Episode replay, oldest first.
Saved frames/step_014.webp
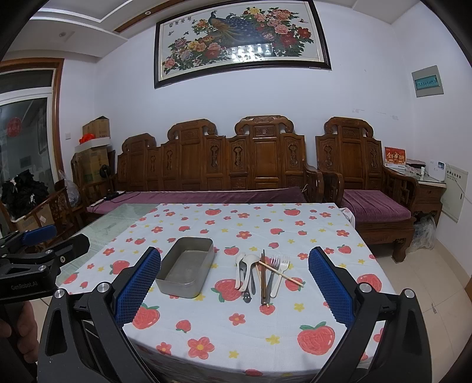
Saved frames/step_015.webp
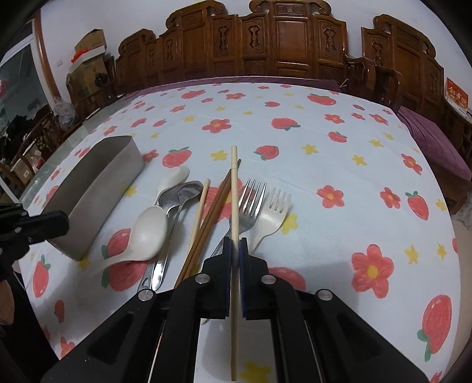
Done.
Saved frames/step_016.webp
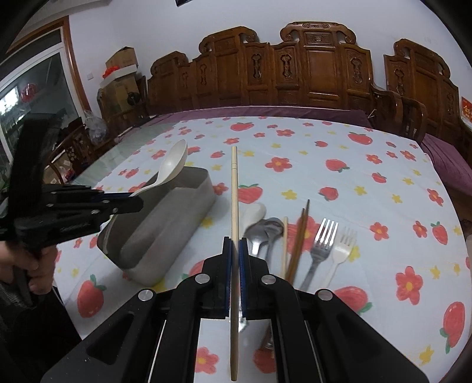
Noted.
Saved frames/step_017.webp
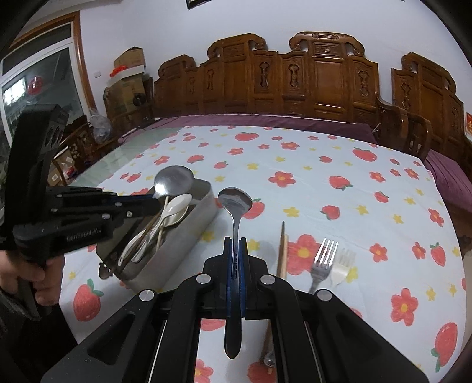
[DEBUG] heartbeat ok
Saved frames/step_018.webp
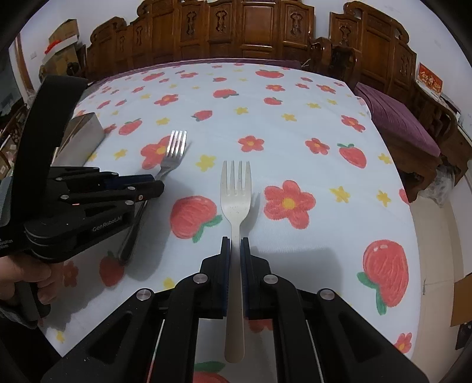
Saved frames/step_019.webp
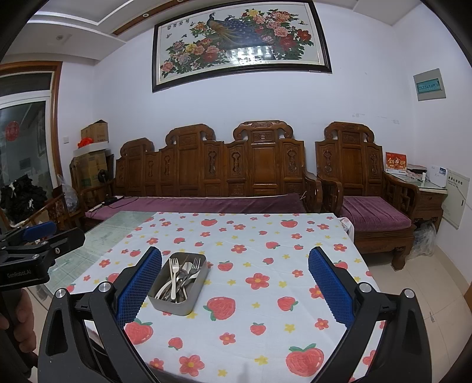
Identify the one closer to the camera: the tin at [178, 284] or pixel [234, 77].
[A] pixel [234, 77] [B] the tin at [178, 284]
[B] the tin at [178, 284]
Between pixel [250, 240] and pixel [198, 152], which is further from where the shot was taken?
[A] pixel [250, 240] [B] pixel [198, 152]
[B] pixel [198, 152]
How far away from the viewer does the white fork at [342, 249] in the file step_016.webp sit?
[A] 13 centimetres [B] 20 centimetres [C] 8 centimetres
[B] 20 centimetres
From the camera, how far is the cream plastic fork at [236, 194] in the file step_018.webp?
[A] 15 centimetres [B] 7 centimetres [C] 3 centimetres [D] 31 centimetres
[A] 15 centimetres
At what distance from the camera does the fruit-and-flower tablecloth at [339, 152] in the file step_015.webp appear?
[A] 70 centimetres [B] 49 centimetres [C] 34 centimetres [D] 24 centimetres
[D] 24 centimetres
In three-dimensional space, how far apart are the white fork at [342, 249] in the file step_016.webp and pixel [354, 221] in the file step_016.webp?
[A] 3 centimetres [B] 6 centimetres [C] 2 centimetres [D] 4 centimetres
[B] 6 centimetres
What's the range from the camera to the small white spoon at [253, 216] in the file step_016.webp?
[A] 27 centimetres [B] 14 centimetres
[A] 27 centimetres
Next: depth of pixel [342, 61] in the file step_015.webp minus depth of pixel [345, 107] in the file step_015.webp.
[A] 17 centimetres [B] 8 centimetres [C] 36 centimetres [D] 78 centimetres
[C] 36 centimetres
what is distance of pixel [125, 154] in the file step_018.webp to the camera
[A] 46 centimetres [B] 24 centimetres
[B] 24 centimetres
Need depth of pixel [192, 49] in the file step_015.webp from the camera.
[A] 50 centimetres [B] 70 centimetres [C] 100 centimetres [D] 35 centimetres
[C] 100 centimetres
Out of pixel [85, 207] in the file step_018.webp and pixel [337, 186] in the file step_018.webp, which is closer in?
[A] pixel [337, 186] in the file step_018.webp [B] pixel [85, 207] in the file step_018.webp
[B] pixel [85, 207] in the file step_018.webp
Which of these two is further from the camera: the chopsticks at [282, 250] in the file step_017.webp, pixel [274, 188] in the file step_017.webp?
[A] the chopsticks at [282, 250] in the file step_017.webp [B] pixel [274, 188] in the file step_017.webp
[B] pixel [274, 188] in the file step_017.webp
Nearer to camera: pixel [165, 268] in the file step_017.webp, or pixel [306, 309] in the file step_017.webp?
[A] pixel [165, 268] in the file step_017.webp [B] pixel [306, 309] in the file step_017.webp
[B] pixel [306, 309] in the file step_017.webp
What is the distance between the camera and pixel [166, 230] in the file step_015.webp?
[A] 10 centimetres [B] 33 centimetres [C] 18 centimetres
[C] 18 centimetres
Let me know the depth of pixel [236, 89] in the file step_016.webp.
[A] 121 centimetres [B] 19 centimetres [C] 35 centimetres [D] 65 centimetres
[A] 121 centimetres
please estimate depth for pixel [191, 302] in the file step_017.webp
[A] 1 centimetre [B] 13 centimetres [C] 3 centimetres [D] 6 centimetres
[D] 6 centimetres
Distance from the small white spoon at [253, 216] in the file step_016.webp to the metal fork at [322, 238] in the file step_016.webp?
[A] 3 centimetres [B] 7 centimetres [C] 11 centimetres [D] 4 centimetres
[C] 11 centimetres
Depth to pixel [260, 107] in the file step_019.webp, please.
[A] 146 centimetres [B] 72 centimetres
[A] 146 centimetres
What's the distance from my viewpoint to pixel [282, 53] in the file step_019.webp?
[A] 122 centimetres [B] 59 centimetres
[A] 122 centimetres
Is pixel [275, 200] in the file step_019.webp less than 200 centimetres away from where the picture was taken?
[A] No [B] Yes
[B] Yes
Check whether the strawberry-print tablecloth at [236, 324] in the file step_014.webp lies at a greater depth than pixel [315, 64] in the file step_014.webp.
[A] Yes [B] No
[B] No
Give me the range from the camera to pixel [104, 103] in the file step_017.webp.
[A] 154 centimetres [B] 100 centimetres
[A] 154 centimetres
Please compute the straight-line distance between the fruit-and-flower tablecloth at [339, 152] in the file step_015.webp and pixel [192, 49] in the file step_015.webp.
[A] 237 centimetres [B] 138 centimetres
[B] 138 centimetres
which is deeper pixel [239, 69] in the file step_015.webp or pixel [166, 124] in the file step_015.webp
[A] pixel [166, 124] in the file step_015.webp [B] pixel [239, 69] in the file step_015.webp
[B] pixel [239, 69] in the file step_015.webp
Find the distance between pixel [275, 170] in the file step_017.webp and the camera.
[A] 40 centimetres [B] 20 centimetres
[A] 40 centimetres
